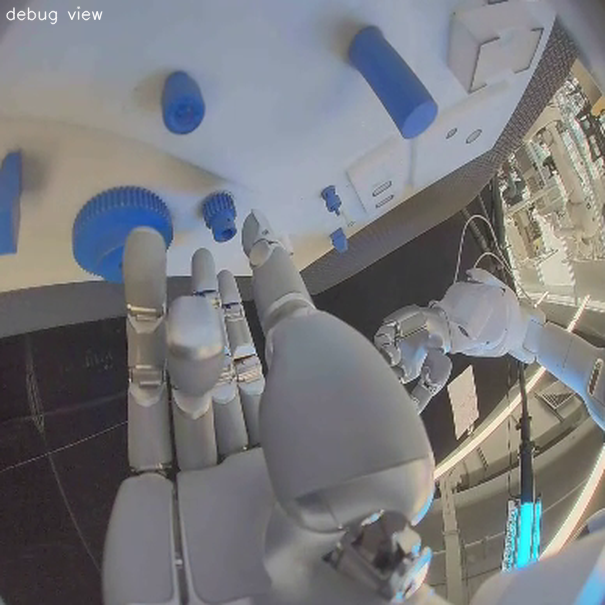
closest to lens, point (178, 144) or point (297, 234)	Point (178, 144).
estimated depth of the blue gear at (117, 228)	0.079 m.
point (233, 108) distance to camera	0.079 m.
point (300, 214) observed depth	0.206 m.
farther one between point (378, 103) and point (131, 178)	Point (378, 103).
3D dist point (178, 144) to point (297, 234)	0.174 m.
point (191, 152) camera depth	0.086 m.
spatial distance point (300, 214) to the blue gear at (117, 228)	0.161 m.
